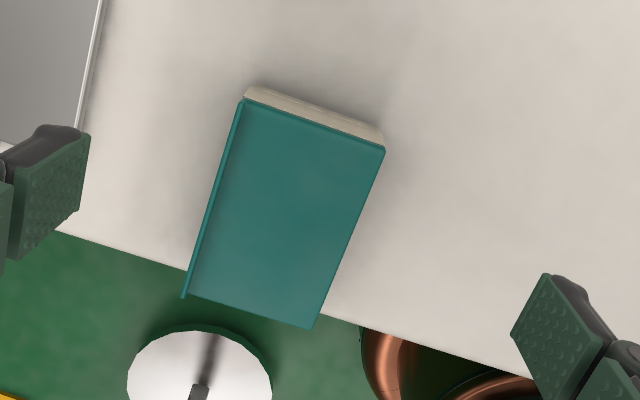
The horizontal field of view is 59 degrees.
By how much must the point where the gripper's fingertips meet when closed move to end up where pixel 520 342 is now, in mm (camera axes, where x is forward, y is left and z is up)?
(3, -63, -32)

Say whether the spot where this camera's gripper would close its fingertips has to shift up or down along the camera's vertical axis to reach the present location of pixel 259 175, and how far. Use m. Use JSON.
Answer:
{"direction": "up", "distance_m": 0.028}

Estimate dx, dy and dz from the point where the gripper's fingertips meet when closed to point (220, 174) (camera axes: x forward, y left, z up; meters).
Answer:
(0.197, 0.063, 0.029)

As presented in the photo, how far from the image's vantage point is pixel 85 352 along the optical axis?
1455 millimetres

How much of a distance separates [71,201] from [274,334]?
1309 millimetres

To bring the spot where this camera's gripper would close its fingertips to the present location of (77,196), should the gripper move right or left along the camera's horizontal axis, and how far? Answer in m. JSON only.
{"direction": "left", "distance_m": 0.068}

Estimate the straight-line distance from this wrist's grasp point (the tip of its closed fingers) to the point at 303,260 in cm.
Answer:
23.0

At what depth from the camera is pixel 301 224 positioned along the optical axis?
390mm

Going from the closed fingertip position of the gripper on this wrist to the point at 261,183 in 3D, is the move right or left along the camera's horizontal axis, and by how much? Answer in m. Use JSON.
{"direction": "left", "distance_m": 0.037}

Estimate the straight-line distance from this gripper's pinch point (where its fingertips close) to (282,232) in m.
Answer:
0.222

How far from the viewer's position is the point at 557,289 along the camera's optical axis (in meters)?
0.165

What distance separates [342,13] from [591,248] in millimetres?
271

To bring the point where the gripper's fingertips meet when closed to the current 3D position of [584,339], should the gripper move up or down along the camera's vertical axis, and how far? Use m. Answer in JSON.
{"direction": "down", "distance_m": 0.024}

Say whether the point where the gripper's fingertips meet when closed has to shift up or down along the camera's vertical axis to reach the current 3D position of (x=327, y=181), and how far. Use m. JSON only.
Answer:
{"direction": "up", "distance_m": 0.024}

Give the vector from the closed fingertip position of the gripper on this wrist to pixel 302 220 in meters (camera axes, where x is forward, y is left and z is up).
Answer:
(0.217, 0.010, -0.002)

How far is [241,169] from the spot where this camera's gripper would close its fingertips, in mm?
213

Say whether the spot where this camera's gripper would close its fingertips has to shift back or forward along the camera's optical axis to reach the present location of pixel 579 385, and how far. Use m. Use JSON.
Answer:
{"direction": "back", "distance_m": 0.021}

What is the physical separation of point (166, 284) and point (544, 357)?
130.1cm

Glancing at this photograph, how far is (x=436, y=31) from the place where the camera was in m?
0.399

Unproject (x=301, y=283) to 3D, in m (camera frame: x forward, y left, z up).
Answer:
(0.407, 0.013, -0.060)
